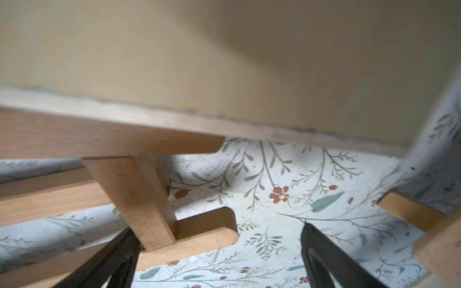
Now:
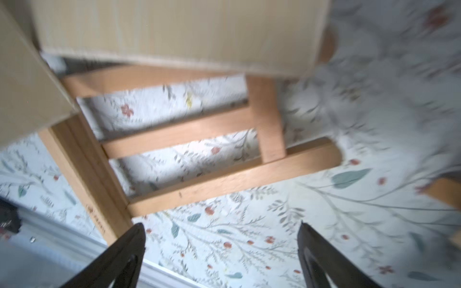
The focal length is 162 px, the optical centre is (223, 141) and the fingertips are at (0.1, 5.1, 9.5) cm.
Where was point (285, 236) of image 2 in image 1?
[261, 262]
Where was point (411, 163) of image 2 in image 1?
[374, 183]
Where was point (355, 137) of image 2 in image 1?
[337, 165]
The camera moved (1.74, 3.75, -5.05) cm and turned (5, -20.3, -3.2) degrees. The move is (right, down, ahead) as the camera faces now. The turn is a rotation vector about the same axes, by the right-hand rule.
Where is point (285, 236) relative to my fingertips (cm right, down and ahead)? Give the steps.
Match in image 1: (261, 262)
Lens distortion: small
Corrected for the turn = (261, 262) rotated by (-5, 20.3, 3.2) degrees = (327, 313)
Shift in y = 313 - 236 = 77 px
Pixels from centre = 313 - 141 = 172 px
Depth = (focal length · move down - pixels from centre · move ahead) / shift = (162 · 3.75 - 172 · (-5.05)) / 77 = (607.5 - (-868.6)) / 77 = 1476.1 / 77 = 19.2 cm
Right of the camera ≈ 7.4 cm
Down from the camera ≈ 10.5 cm
Offset = (right, down, depth) - fingertips = (7.4, 10.5, 19.2) - (0.1, 5.1, 9.5) = (7.3, 5.4, 9.7) cm
Between the fingers? no
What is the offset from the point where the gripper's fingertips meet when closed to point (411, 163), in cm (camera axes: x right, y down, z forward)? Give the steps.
Match in image 1: (374, 183)
Lens distortion: small
Corrected for the turn = (374, 183) rotated by (-5, 20.3, 3.2) degrees = (552, 248)
Shift in x = 552 - 411 = 141 px
Pixels from centre = 552 - 223 = 329 px
Depth = (focal length · move right - pixels from centre · move ahead) / shift = (162 · 1.74 - 329 · (-5.05)) / 141 = (281.88 - (-1661.45)) / 141 = 1943.33 / 141 = 13.8 cm
Right of the camera = (x - centre x) · depth / focal length = (411 - 223) · 13.8 / 162 = 16.0 cm
Down from the camera = (y - centre y) · depth / focal length = (163 - 141) · 13.8 / 162 = 1.9 cm
Offset = (right, down, depth) - fingertips = (16.0, 1.9, 13.8) - (0.1, 5.1, 9.5) = (15.9, -3.2, 4.3) cm
Between the fingers? no
